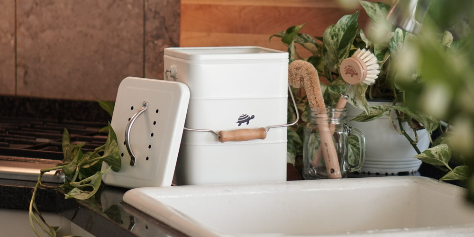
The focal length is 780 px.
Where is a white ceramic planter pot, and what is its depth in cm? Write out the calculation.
Position in the image: (387, 144)
Opposite edges: (347, 108), (417, 168)
Size in the image = sqrt((417 - 347)**2 + (168 - 108)**2) = 92 px
Actual size ~ 17.9 cm
Distance = focal length * actual size / size in the image = 780 * 17.9 / 92 = 151.8 cm
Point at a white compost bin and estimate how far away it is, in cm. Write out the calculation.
Position in the image: (231, 108)
Opposite edges: (227, 47), (235, 181)
Size in the image = sqrt((235 - 227)**2 + (181 - 47)**2) = 134 px
Actual size ~ 23.2 cm
Distance = focal length * actual size / size in the image = 780 * 23.2 / 134 = 135.0 cm
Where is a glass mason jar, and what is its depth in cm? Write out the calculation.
Position in the image: (330, 144)
Opposite edges: (327, 107), (332, 177)
Size in the image = sqrt((332 - 327)**2 + (177 - 107)**2) = 70 px
Actual size ~ 12.8 cm
Distance = focal length * actual size / size in the image = 780 * 12.8 / 70 = 142.6 cm
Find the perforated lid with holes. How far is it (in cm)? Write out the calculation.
Position in the image: (147, 131)
Opposite edges: (138, 186), (157, 79)
Size in the image = sqrt((157 - 138)**2 + (186 - 79)**2) = 109 px
Actual size ~ 18.6 cm
Distance = focal length * actual size / size in the image = 780 * 18.6 / 109 = 133.1 cm
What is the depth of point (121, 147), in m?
1.364
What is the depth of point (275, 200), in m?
1.314
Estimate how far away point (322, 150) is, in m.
1.410
